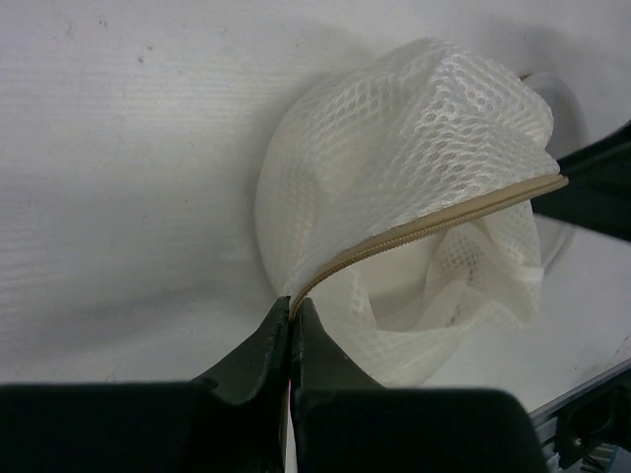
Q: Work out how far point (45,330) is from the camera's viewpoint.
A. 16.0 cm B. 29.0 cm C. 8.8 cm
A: A.
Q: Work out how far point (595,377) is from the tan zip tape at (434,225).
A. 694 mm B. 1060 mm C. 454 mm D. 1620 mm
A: C.
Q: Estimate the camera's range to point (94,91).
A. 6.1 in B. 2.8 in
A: A.
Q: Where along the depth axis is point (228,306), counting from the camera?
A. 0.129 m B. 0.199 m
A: B.
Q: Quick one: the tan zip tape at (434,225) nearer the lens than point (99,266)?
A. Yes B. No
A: A.
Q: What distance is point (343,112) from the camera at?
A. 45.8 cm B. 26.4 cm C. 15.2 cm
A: C.
